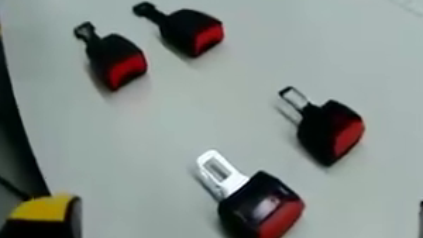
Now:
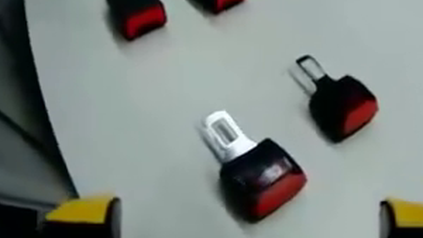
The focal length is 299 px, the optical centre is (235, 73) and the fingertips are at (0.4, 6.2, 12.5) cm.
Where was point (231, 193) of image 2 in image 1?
[232, 228]
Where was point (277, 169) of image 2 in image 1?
[273, 199]
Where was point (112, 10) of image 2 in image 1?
[93, 62]
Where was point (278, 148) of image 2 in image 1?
[272, 179]
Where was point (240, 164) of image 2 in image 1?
[236, 199]
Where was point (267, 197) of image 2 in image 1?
[268, 228]
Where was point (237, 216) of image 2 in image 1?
out of view
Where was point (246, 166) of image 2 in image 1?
[242, 201]
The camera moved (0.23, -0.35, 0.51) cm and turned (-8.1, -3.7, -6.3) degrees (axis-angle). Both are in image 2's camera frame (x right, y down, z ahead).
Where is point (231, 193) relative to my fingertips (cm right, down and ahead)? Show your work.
In image 1: (232, 228)
Lens distortion: too large to triangulate
Depth by eye ~ 20.3 cm
Right of the camera ~ -0.2 cm
Down from the camera ~ 8.7 cm
From the fingertips = (right, down, depth) - fingertips = (-0.2, 8.7, 20.3) - (0.4, 6.2, 12.5) = (-0.6, 2.5, 7.8) cm
Between the fingers? no
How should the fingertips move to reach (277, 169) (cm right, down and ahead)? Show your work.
In image 1: (273, 199)
Lens distortion: too large to triangulate
Depth by eye ~ 19.8 cm
Right of the camera ~ 2.9 cm
Down from the camera ~ 6.7 cm
From the fingertips = (right, down, depth) - fingertips = (2.9, 6.7, 19.8) - (0.4, 6.2, 12.5) = (2.5, 0.5, 7.3) cm
Between the fingers? no
